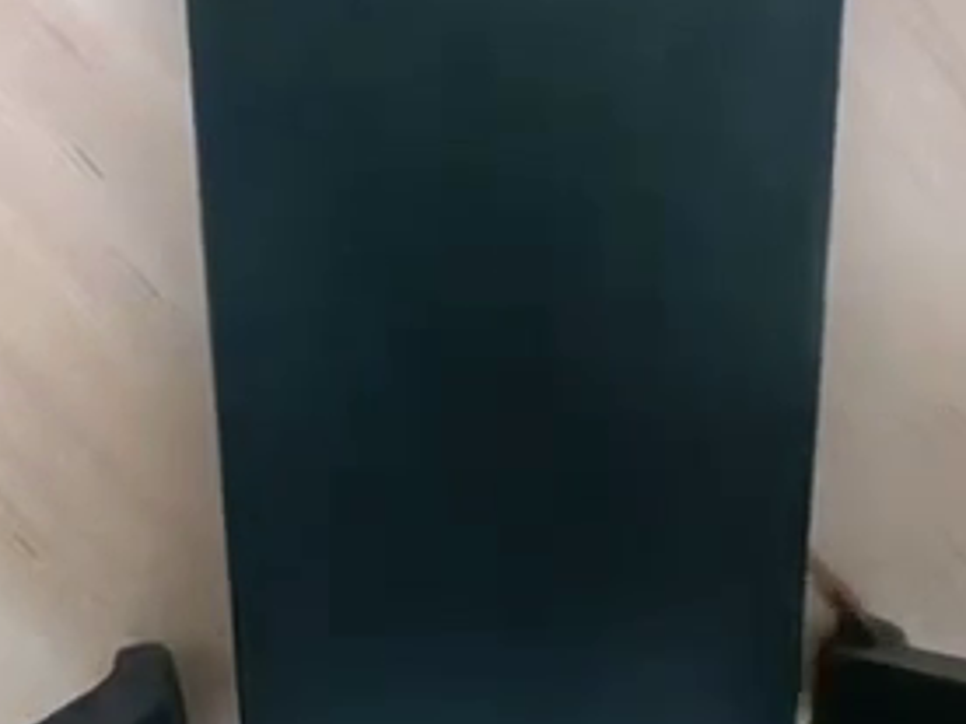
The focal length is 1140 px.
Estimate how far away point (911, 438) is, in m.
0.103
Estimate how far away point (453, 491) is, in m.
0.092
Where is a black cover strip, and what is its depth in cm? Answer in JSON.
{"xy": [512, 33], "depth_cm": 8.3}
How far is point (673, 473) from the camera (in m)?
0.092
